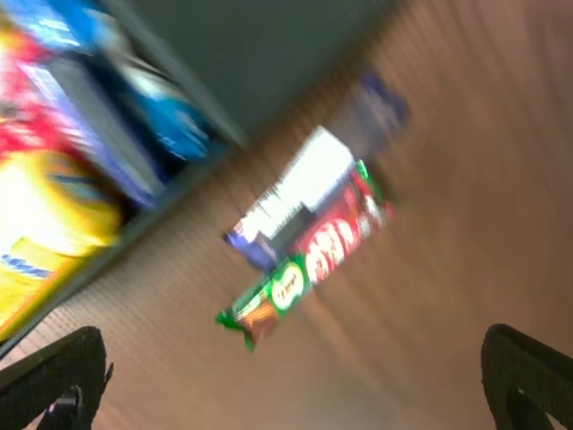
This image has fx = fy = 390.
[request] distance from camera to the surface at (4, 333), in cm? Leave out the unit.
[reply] 18.4
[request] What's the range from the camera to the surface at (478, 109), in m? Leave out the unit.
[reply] 0.255
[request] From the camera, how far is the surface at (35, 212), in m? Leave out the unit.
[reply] 0.166
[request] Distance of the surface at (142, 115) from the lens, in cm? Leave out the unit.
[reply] 19.0
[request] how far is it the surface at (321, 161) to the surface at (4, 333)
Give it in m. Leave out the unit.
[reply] 0.188
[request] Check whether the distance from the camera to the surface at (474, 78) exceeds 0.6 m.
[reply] Nope
